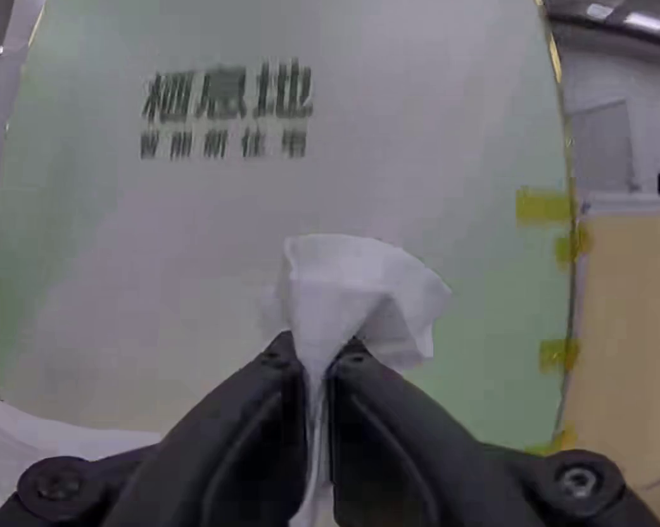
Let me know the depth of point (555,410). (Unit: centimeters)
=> Roughly 51.9 cm.
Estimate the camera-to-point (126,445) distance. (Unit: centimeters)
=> That's 58.6 cm.
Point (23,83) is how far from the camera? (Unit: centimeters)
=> Estimated at 56.8 cm.
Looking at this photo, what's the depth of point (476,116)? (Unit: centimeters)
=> 50.8 cm.
